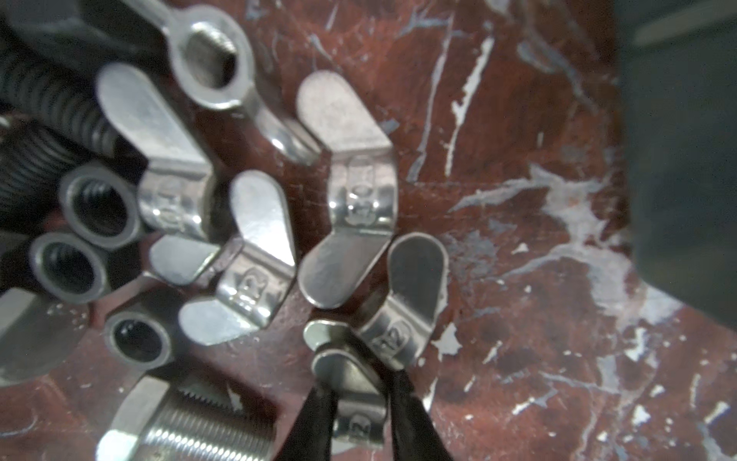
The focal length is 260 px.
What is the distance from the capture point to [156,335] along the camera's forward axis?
84 millimetres

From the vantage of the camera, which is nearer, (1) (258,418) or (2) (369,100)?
(2) (369,100)

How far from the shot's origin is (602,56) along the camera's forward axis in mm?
66

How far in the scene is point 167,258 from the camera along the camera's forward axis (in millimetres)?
76

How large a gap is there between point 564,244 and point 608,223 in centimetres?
1.3

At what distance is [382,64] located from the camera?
2.64 inches

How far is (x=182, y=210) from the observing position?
61 millimetres

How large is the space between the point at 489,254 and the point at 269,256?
0.066 m

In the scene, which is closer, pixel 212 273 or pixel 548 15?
pixel 548 15

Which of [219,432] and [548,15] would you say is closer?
[548,15]

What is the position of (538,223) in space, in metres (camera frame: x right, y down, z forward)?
(0.054, -0.002, 0.078)

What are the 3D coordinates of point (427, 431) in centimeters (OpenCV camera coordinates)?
(1.7, 4.6, 6.4)

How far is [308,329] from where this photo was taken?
8.5cm

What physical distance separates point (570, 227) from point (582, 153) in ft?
0.067

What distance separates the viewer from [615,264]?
8.2 centimetres

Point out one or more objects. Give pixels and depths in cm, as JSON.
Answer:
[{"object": "silver wing nut", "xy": [350, 375], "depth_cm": 8.0}, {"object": "silver screw", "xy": [188, 427], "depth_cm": 8.4}]

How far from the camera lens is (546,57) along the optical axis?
66mm

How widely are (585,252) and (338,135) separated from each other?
83 millimetres
